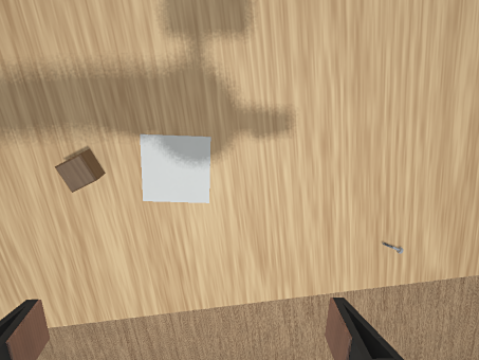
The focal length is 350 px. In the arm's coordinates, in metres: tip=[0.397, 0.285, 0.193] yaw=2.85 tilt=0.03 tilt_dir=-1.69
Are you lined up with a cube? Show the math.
Cube: pixel (80, 171)
Where the gripper would land: (210, 156)
Gap right in the picture ≈ -0.119 m
Gap up in the picture ≈ -0.008 m
Picture right, in the arm's axes = (cos(yaw), sin(yaw)) = (cos(2.85), sin(2.85)) = (-0.958, 0.287)
Picture up, in the arm's axes = (-sin(yaw), cos(yaw)) = (-0.287, -0.958)
Move = gap right * picture right + gap up * picture up = -0.119 * (-0.958, 0.287) + (-0.008) * (-0.287, -0.958) = (0.116, -0.026) m
Target = tip + move = (0.397, 0.285) + (0.116, -0.026) = (0.513, 0.259) m
Length of the move = sqrt(0.116^2 + (-0.026)^2) = 0.119 m
Lined up (within 0.02 m)? 0.119 >= 0.02, so no
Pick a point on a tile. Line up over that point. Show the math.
Tile: pixel (176, 168)
Where the gripper would land: (210, 156)
Gap right in the picture ≈ -0.034 m
Gap up in the picture ≈ -0.012 m
Picture right, in the arm's axes = (cos(yaw), sin(yaw)) = (cos(2.85), sin(2.85)) = (-0.958, 0.287)
Picture up, in the arm's axes = (-sin(yaw), cos(yaw)) = (-0.287, -0.958)
Move = gap right * picture right + gap up * picture up = -0.034 * (-0.958, 0.287) + (-0.012) * (-0.287, -0.958) = (0.036, 0.002) m
Target = tip + move = (0.397, 0.285) + (0.036, 0.002) = (0.433, 0.287) m
Length of the move = sqrt(0.036^2 + 0.002^2) = 0.036 m
Lined up already (within 0.02 m)? 0.036 >= 0.02, so no
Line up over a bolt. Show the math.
Bolt: pixel (399, 249)
Where the gripper would land: (210, 156)
Gap right in the picture ≈ 0.206 m
Gap up in the picture ≈ -0.100 m
Picture right, in the arm's axes = (cos(yaw), sin(yaw)) = (cos(2.85), sin(2.85)) = (-0.958, 0.287)
Picture up, in the arm's axes = (-sin(yaw), cos(yaw)) = (-0.287, -0.958)
Move = gap right * picture right + gap up * picture up = 0.206 * (-0.958, 0.287) + (-0.100) * (-0.287, -0.958) = (-0.169, 0.155) m
Target = tip + move = (0.397, 0.285) + (-0.169, 0.155) = (0.228, 0.440) m
Length of the move = sqrt((-0.169)^2 + 0.155^2) = 0.229 m
Lined up already (within 0.02 m)? 0.229 >= 0.02, so no
